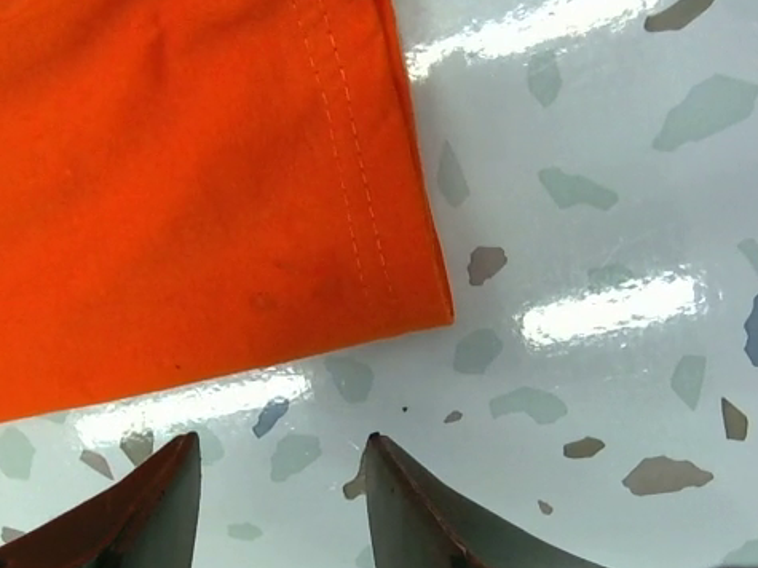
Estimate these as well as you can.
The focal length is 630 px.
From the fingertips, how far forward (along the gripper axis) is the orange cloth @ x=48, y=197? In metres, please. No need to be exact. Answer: The orange cloth @ x=48, y=197: 0.07 metres.
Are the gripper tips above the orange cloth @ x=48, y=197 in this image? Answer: No.
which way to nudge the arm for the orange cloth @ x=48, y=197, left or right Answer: Looks like left.
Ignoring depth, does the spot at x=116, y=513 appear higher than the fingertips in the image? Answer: No.
